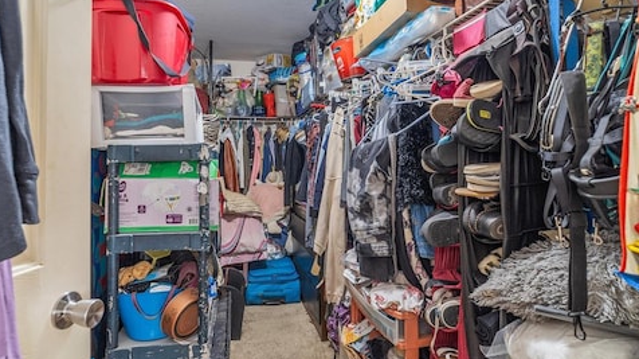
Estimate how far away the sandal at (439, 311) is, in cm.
124.9
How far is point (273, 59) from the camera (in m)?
4.148
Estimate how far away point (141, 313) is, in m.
1.568
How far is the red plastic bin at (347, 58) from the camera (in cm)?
231.2
